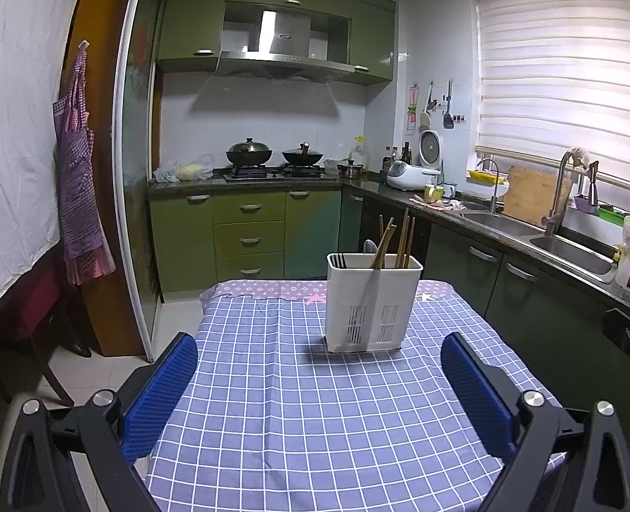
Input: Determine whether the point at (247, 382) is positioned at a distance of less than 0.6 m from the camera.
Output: yes
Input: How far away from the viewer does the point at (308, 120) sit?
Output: 2.314 m
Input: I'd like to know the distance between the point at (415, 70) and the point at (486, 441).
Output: 2.479 m
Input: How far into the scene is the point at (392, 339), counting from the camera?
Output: 0.489 m
